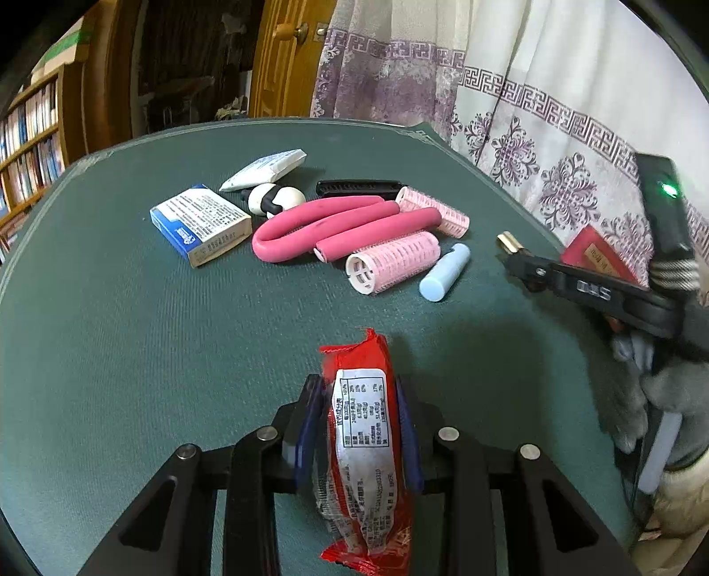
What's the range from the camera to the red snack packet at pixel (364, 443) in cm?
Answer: 9.2 cm
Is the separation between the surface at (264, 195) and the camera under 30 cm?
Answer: yes
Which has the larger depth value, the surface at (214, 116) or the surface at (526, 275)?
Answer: the surface at (214, 116)
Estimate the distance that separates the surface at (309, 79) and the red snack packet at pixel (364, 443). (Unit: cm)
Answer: 72.6 cm
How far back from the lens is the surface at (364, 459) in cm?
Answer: 8.8 cm
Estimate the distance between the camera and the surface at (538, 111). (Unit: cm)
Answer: 28.4 cm
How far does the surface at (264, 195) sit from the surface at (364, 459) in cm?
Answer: 19.2 cm
